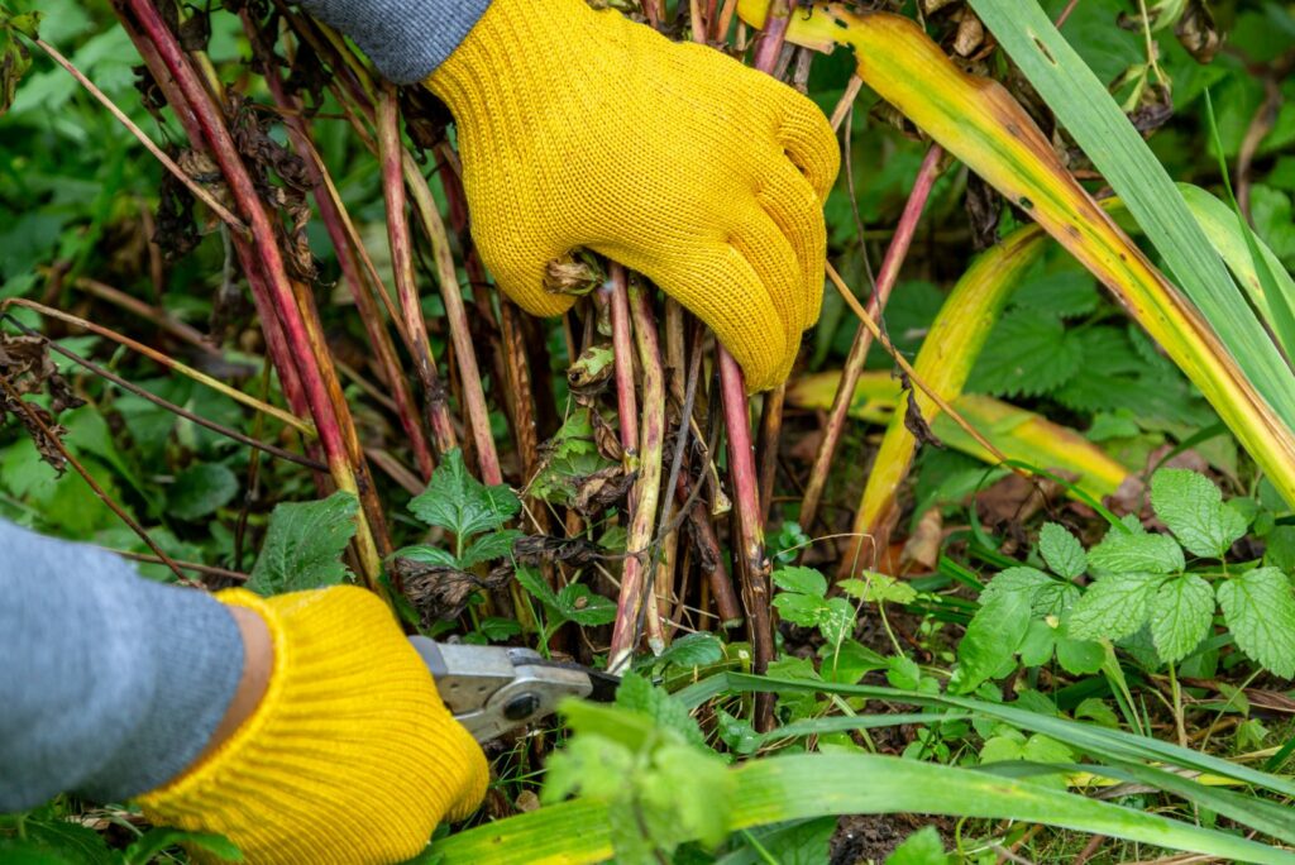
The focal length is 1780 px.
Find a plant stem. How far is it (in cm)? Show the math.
Pixel: (344, 254)
Endpoints: (244, 9), (430, 476)
Apparent span = √((430 − 244)² + (476 − 9)²) = 503 px
Actual span ≈ 27.6 cm
Distance = focal length × actual span / apparent span = 1780 × 27.6 / 503 = 97.7 cm
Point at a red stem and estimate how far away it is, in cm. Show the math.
Pixel: (865, 335)
Endpoints: (801, 522), (935, 144)
Apparent span = √((935 − 801)² + (522 − 144)²) = 401 px
Actual span ≈ 22.3 cm
Distance = focal length × actual span / apparent span = 1780 × 22.3 / 401 = 99.0 cm
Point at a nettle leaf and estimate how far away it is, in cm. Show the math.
Pixel: (463, 500)
Endpoints: (424, 491), (516, 511)
Apparent span = √((516 − 424)² + (511 − 491)²) = 94 px
Actual span ≈ 4.6 cm
Distance = focal length × actual span / apparent span = 1780 × 4.6 / 94 = 87.1 cm
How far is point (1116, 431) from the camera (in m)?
1.088
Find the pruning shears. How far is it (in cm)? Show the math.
Pixel: (505, 684)
Endpoints: (433, 677), (613, 694)
Apparent span = √((613 − 433)² + (694 − 677)²) = 181 px
Actual span ≈ 8.1 cm
Distance = focal length × actual span / apparent span = 1780 × 8.1 / 181 = 79.7 cm
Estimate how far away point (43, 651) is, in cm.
65.8
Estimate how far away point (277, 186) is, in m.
0.926
